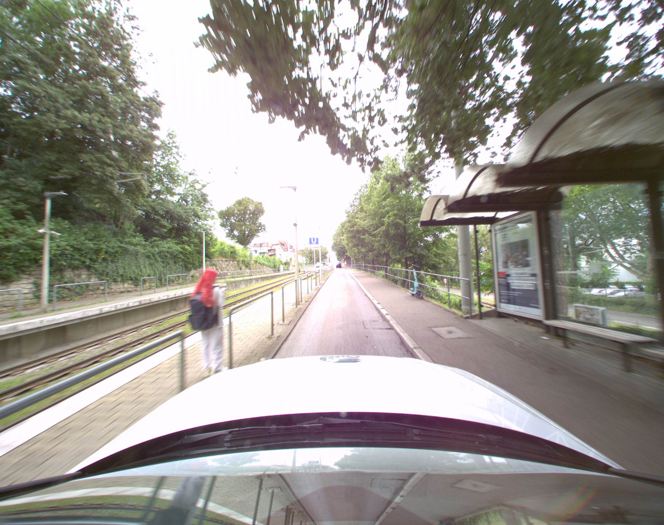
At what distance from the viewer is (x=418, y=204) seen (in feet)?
41.3

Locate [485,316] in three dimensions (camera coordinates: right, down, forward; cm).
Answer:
(357, 131, 595)

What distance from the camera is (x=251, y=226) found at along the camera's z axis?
45.0m

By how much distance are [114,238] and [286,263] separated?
46.5 meters

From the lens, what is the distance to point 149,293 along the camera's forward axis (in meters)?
14.5

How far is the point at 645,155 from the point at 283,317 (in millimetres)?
6891

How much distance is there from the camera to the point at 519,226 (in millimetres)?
4985

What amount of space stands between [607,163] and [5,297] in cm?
1722

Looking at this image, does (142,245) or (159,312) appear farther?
(142,245)

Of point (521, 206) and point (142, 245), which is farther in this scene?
point (142, 245)

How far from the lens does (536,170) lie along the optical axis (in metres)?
2.87

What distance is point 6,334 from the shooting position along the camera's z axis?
6.65 metres

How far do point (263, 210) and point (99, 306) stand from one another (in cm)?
3958

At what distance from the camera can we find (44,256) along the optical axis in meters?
10.6

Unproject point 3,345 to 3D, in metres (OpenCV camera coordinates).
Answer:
(-9.56, 2.39, 7.13)

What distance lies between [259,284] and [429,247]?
822 inches

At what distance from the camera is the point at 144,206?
59.5 ft

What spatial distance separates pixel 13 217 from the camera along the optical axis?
10250 mm

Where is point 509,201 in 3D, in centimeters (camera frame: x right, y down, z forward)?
(303, -104, 435)

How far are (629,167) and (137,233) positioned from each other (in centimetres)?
2315

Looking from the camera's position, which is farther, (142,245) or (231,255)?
(231,255)

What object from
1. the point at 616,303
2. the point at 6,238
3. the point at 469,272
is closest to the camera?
the point at 469,272

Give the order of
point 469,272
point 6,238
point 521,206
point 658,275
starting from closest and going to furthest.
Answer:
point 658,275 < point 521,206 < point 469,272 < point 6,238
